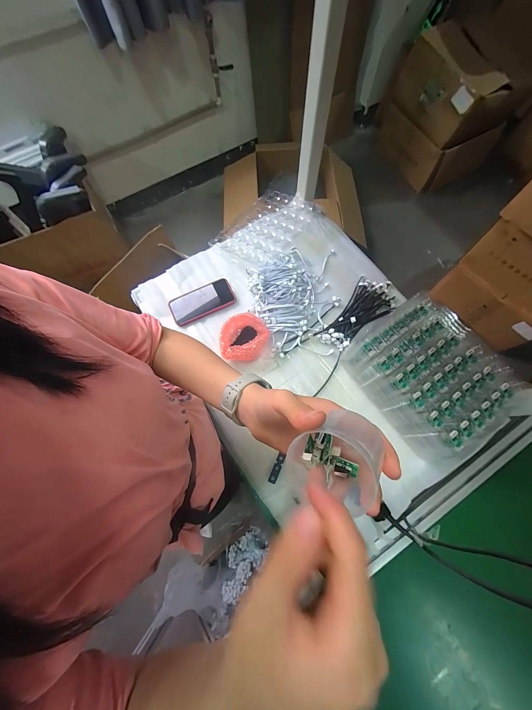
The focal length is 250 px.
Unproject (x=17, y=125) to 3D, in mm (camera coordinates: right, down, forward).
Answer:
(-1118, -1035, 1184)

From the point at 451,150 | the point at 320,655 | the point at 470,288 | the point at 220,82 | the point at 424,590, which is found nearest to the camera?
the point at 320,655

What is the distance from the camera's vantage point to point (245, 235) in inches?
27.45

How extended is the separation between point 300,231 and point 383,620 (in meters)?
1.513

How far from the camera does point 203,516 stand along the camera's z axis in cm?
42.2

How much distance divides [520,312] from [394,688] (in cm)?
161.1

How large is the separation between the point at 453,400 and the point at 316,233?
0.537 meters

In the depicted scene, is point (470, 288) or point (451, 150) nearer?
point (470, 288)

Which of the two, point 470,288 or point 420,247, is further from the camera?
point 420,247

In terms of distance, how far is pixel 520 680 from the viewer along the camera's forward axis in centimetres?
70.8

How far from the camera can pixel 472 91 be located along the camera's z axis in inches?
52.84

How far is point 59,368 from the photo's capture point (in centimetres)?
20.0

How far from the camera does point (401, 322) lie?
528 mm

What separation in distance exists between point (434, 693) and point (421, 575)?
331mm

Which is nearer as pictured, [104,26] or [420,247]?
[104,26]

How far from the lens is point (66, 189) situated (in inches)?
47.53

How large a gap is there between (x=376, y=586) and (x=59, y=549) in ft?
4.816

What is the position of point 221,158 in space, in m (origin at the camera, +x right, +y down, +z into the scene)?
(-0.299, -1.355, 1.761)

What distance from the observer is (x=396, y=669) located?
33.24 inches

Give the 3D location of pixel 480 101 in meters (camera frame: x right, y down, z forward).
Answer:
(1.184, -1.394, 1.368)

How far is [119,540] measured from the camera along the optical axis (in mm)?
208

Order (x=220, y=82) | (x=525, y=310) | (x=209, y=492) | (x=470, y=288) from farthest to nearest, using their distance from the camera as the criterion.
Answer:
(x=220, y=82) → (x=470, y=288) → (x=525, y=310) → (x=209, y=492)

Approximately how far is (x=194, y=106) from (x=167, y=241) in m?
1.058
